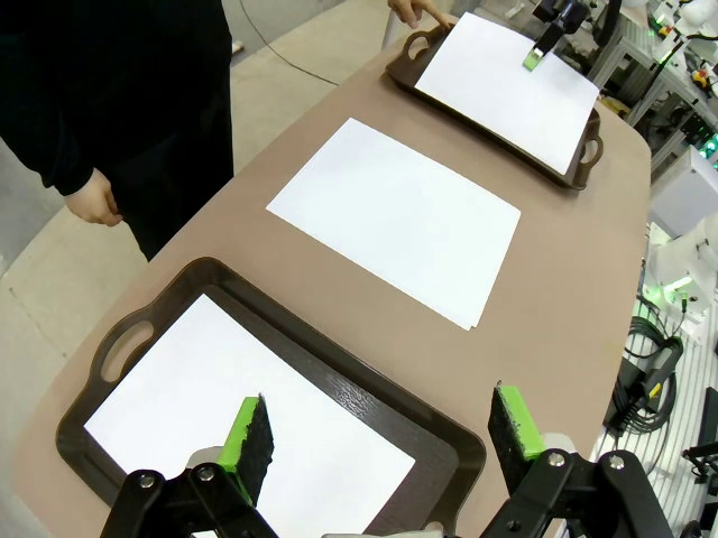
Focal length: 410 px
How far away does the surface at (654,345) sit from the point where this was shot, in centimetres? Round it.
About 68 cm.
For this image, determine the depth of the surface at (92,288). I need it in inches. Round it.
Its depth is about 51 in.
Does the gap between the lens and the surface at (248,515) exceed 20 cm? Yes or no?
no
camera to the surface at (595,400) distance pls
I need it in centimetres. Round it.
That's 46 cm.
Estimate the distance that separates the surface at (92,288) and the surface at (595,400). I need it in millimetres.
Close to 1567 mm.
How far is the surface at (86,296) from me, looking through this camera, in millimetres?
About 1285 mm.
